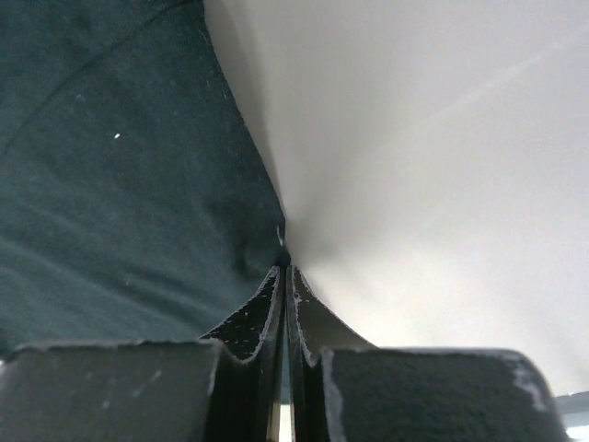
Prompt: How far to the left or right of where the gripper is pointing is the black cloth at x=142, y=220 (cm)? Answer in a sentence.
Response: The left/right displacement of the black cloth at x=142, y=220 relative to the tool tip is 5.8cm left.

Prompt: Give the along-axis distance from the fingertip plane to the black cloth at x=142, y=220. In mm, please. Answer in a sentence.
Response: Counting only the direction the gripper points, the black cloth at x=142, y=220 is ahead of the jaw tips by 14mm.

